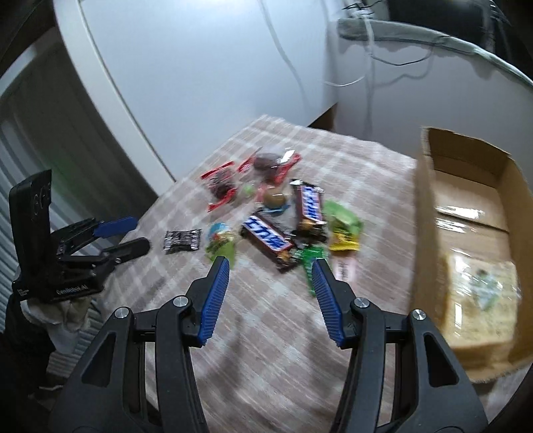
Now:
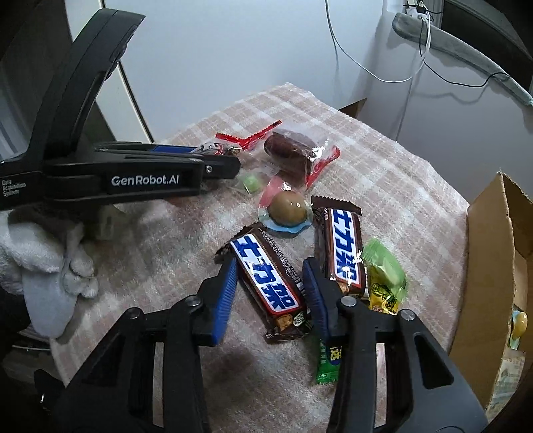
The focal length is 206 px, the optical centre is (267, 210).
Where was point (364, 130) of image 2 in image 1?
[321, 136]
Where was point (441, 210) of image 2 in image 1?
[388, 172]
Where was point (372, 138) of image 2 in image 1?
[328, 139]
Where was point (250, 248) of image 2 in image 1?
[254, 222]
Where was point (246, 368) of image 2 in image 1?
[264, 294]
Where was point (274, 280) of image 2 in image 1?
[271, 234]
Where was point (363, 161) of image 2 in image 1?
[321, 157]
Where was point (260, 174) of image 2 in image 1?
[254, 184]
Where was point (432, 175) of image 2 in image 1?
[378, 150]
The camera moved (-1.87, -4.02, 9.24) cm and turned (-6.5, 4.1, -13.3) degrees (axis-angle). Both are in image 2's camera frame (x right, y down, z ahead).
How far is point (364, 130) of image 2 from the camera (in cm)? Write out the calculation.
Same point in image 1: (321, 136)
Lens distortion: too large to triangulate
Depth by eye ≈ 21.1 cm
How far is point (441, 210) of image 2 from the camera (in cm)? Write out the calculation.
Same point in image 1: (388, 172)
Lens distortion: too large to triangulate
Depth by eye ≈ 14.8 cm
